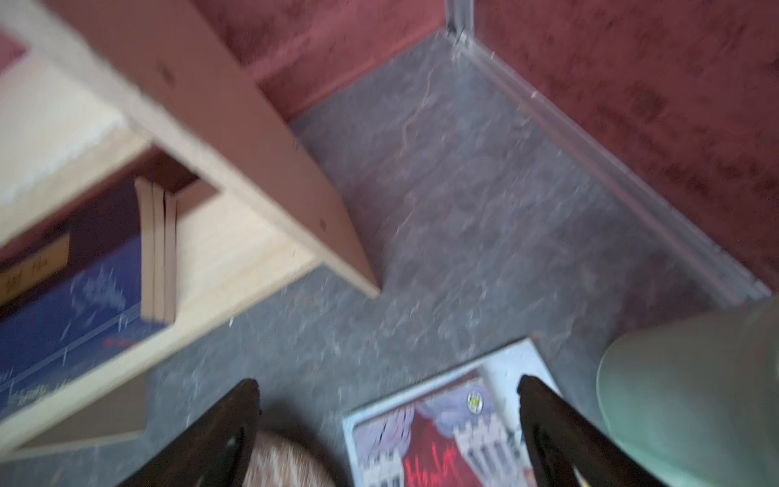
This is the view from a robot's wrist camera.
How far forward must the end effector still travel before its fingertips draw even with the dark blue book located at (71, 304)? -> approx. 110 millimeters
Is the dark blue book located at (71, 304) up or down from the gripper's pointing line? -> down
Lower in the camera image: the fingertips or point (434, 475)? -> point (434, 475)
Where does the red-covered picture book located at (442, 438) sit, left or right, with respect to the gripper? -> right
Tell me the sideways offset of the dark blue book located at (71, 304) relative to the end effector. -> 254 millimeters left
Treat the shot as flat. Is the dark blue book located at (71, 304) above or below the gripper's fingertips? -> above
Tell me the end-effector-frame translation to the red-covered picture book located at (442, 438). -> 48 millimeters right, 159 millimeters down, 76 millimeters forward
